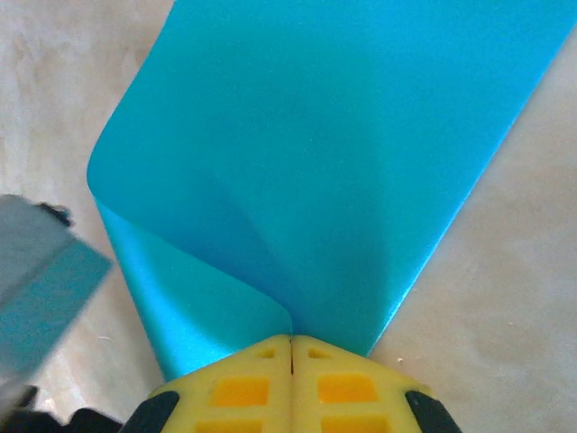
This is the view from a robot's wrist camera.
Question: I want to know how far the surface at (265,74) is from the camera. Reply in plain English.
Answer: The distance between the lens and the surface at (265,74) is 9.1 cm.

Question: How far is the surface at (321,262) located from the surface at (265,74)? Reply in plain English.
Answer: distance from the surface at (321,262) to the surface at (265,74) is roughly 5.0 cm

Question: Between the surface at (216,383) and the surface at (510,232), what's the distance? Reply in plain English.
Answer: The straight-line distance between the surface at (216,383) and the surface at (510,232) is 6.3 cm.

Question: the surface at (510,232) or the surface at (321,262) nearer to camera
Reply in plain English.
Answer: Looking at the surface at (510,232) and the surface at (321,262), the camera sits closer to the surface at (510,232).

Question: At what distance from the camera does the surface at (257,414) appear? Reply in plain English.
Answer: The surface at (257,414) is at a depth of 5.8 cm.

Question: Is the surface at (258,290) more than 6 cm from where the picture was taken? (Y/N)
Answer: Y

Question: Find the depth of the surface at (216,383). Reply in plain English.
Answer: The camera sees the surface at (216,383) at a depth of 6.9 cm.

